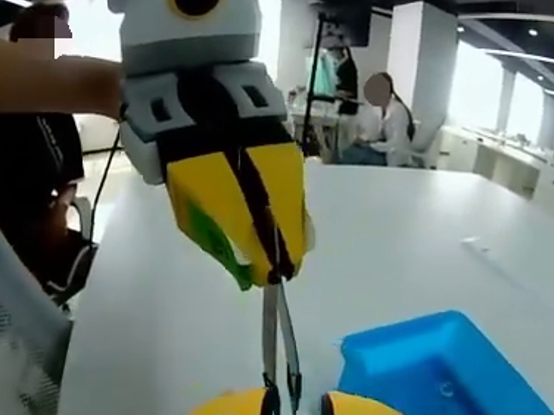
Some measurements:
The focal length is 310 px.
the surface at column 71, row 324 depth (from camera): 25.4 cm
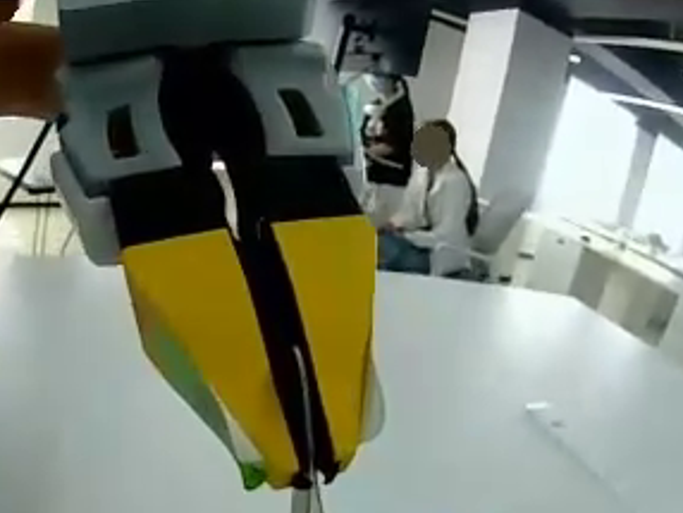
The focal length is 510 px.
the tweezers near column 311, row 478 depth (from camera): 7.5 cm
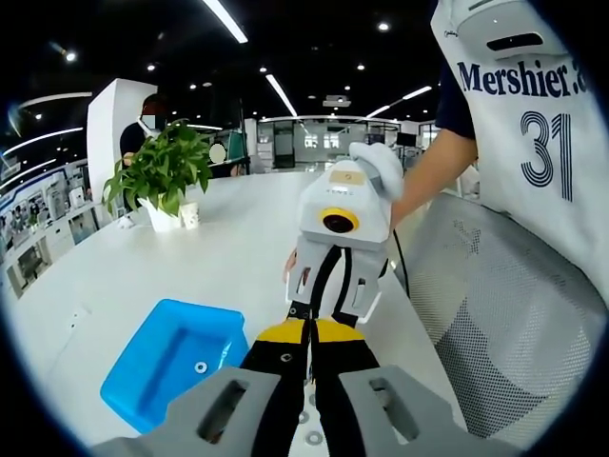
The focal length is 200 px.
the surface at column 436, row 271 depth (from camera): 25.7 cm
